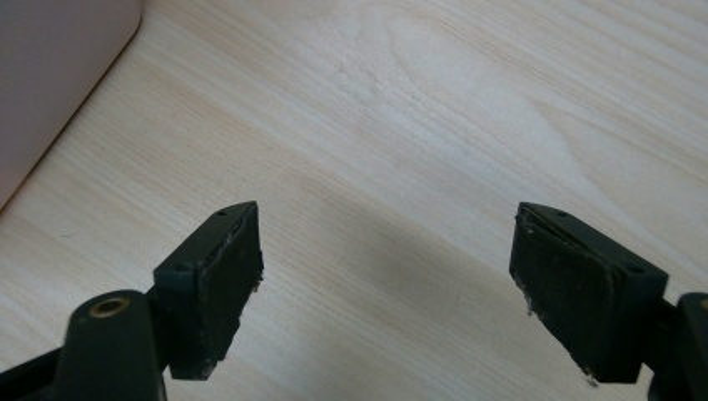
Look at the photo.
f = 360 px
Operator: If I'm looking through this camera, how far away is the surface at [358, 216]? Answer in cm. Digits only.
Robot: 14.6
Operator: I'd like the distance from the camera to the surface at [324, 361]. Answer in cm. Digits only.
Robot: 14.0
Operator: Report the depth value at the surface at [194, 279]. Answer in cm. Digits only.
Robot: 6.4
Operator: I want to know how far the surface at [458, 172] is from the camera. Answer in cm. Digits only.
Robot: 14.8
